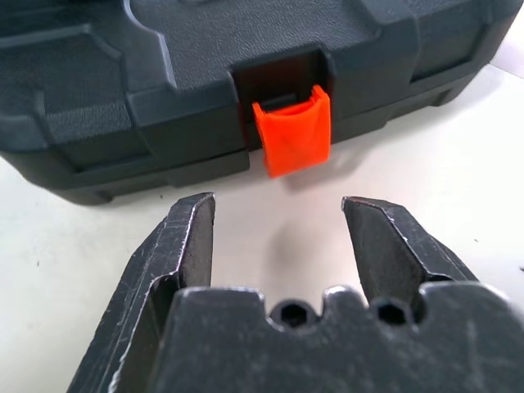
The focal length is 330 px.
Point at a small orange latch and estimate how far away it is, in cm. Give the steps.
Location: (292, 131)
Opposite edges: (260, 140), (331, 121)
Size in pixels = √((331 - 260)² + (140 - 121)²) = 73 px
Physical size ≈ 2.8 cm
Distance = focal length × physical size / size in pixels = 330 × 2.8 / 73 = 12.7 cm
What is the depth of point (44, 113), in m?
0.111
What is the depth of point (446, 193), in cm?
14.5
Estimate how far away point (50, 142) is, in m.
0.111
